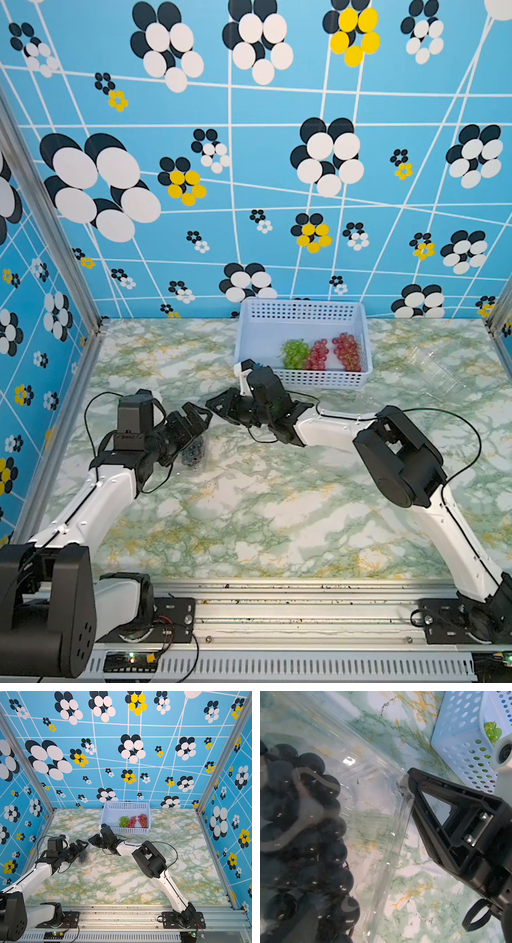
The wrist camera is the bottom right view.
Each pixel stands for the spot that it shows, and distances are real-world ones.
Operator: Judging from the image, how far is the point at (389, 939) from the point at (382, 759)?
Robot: 19.5 cm
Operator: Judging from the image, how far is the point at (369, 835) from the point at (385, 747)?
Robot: 9.7 cm
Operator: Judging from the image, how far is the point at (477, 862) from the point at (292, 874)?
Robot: 12.6 cm
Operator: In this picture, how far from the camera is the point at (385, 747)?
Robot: 21.9 cm
